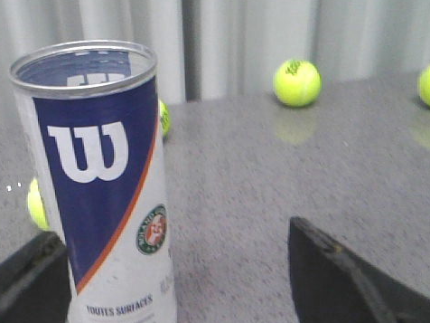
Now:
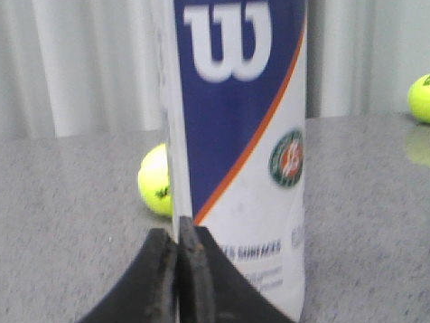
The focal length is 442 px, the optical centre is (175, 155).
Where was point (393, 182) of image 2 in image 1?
[257, 177]
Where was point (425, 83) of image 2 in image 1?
[286, 71]
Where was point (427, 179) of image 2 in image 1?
[284, 172]
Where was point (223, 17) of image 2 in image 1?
[84, 137]
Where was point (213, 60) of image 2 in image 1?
[78, 167]
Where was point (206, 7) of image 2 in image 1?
[67, 129]
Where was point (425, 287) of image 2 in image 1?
[274, 288]
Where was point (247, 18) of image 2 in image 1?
[106, 135]
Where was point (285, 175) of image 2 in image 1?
[150, 242]
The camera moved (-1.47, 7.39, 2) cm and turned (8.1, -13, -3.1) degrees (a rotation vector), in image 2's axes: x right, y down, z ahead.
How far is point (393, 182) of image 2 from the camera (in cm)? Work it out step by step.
Match in image 1: (257, 177)
Lens distortion: small
With the camera's turn undone = (257, 177) rotated by (-8.1, 13, 3.1) degrees = (367, 252)
Shift in y = 252 - 182 = 70 px
Pixels from centre = 252 - 155 = 97 px
Depth = (focal length * move down - pixels from centre * move ahead) / shift = (442 * 7.39 - 97 * 2) / 70 = (3266.38 - 194) / 70 = 3072.38 / 70 = 43.9 cm
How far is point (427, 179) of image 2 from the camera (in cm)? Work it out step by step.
Match in image 1: (284, 172)
Lens distortion: small
With the camera's turn undone = (284, 172) rotated by (-8.1, 13, 3.1) degrees = (399, 249)
Shift in y = 249 - 179 = 70 px
Pixels from centre = 249 - 155 = 94 px
Depth = (focal length * move down - pixels from centre * move ahead) / shift = (442 * 7.39 - 94 * 2) / 70 = (3266.38 - 188) / 70 = 3078.38 / 70 = 44.0 cm
